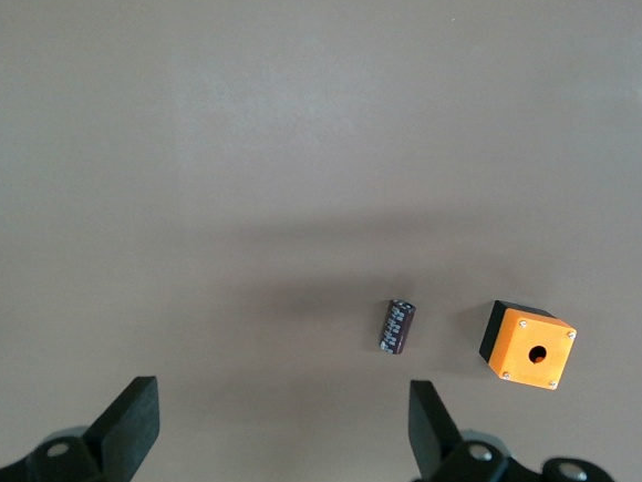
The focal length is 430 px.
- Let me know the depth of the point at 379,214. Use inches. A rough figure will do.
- About 21 in
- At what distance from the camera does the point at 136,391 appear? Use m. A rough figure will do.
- About 0.14 m
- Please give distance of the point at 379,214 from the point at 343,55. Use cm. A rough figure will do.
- About 19 cm
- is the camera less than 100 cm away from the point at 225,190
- Yep
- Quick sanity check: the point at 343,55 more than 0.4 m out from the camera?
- Yep
